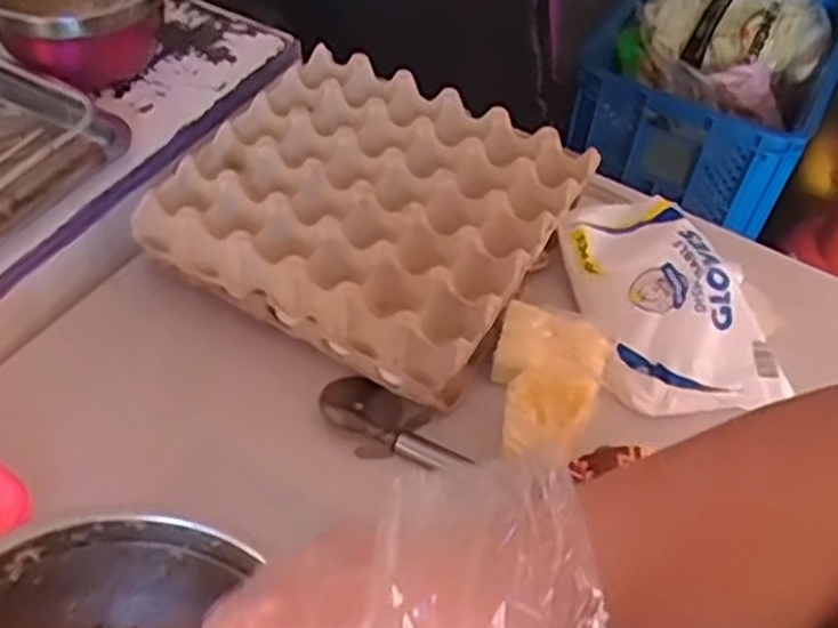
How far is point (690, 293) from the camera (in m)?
0.676
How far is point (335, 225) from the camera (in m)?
0.674
